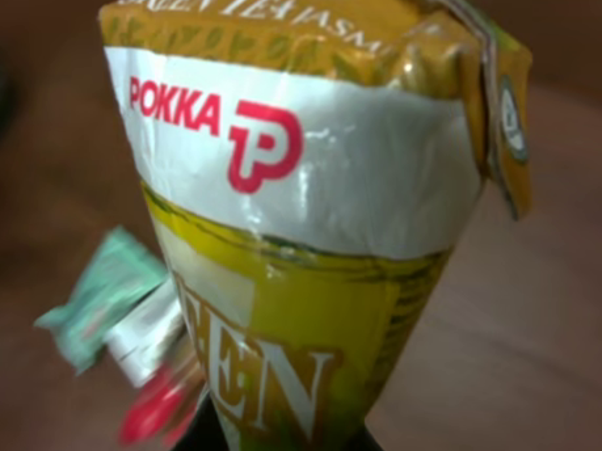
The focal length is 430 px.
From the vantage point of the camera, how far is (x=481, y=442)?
37.6cm

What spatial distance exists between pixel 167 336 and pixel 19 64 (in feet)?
1.518

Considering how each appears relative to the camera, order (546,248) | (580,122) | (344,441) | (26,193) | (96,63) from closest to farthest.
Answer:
(344,441) < (546,248) < (580,122) < (26,193) < (96,63)

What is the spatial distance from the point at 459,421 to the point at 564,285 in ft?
0.521

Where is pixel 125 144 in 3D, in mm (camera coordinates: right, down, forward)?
(-216, -99, 511)

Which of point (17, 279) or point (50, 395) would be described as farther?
point (17, 279)

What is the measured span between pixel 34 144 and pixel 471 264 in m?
0.540

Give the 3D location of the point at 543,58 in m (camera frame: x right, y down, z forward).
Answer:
(0.263, -0.182, 0.474)

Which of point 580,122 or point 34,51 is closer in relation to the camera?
point 580,122

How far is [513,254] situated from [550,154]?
0.376ft

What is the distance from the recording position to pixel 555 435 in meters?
0.371

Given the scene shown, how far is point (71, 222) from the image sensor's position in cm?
48.9

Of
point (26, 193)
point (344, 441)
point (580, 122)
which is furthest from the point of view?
point (26, 193)

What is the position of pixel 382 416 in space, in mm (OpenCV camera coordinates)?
(74, 174, 391)

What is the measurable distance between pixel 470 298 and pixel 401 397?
11.3cm

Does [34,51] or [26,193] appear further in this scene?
[34,51]

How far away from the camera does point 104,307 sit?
1.390 feet

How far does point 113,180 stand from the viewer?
49.8cm

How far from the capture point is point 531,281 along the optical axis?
41.0cm

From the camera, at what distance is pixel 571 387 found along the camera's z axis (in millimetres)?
380

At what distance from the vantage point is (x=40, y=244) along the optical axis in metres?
0.486

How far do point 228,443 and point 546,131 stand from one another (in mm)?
487

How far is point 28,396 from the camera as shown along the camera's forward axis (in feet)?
1.429
